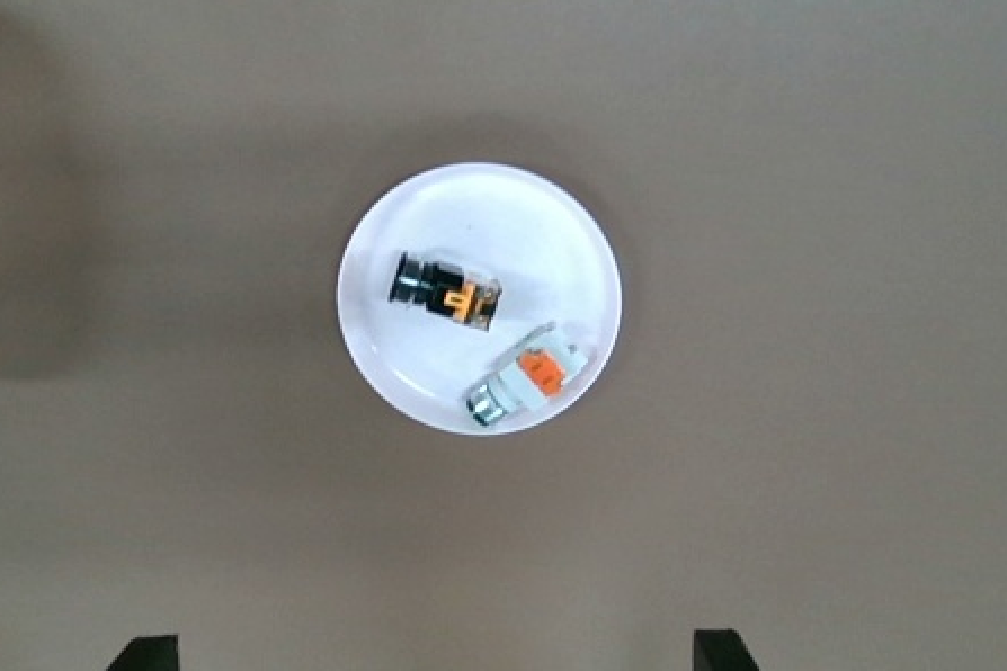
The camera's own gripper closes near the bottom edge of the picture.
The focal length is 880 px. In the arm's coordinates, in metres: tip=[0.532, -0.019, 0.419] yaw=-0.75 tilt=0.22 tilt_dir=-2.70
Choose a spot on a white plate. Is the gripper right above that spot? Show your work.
White plate: pixel (496, 221)
Where the gripper would land: (524, 219)
Offset right in the picture: about -0.018 m
Offset up in the picture: about -0.001 m
Picture right, in the arm's axes = (cos(yaw), sin(yaw)) = (cos(-0.75), sin(-0.75)) = (0.732, -0.682)
Picture up, in the arm's axes = (-sin(yaw), cos(yaw)) = (0.682, 0.732)
Move = offset right * picture right + offset up * picture up = -0.018 * (0.732, -0.682) + (-0.001) * (0.682, 0.732) = (-0.014, 0.012) m
New position = tip + move = (0.532, -0.019) + (-0.014, 0.012) = (0.518, -0.007) m
Distance to move = sqrt((-0.014)^2 + 0.012^2) = 0.018 m
Lined up (within 0.02 m)? 0.018 < 0.02, so yes
